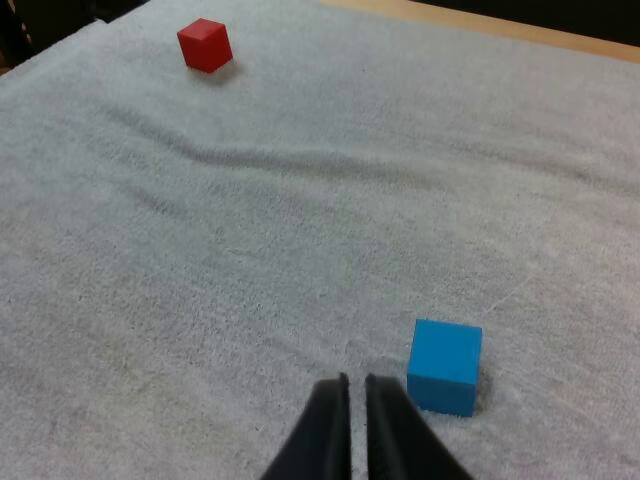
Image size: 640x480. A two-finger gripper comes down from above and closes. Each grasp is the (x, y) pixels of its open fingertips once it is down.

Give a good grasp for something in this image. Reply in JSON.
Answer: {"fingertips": [[393, 365], [496, 381]]}

